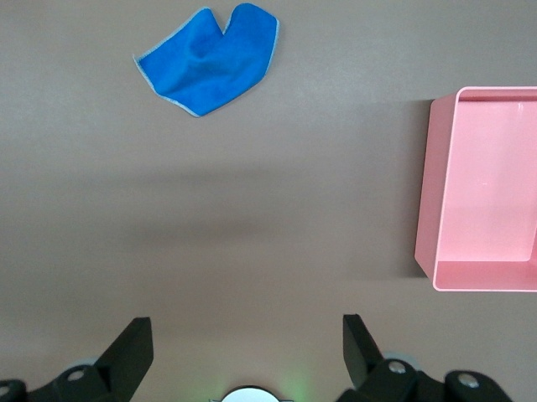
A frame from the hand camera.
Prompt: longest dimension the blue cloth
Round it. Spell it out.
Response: Nine inches

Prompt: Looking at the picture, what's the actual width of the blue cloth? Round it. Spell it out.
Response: Six inches

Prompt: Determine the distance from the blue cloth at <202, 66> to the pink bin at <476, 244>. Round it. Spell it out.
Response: Twenty-three inches

